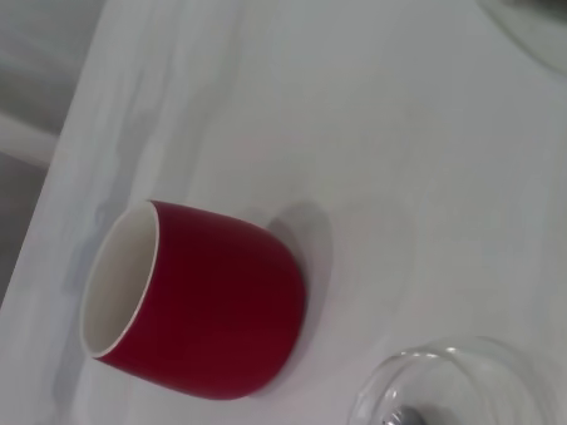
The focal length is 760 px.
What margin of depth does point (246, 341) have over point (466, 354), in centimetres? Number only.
7.2
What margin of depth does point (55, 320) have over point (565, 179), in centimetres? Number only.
43.4
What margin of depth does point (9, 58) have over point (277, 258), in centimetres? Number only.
89.5
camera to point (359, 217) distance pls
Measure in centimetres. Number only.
37.5
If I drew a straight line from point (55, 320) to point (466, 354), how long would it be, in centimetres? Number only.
50.8
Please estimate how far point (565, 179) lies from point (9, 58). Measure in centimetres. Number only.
116.8
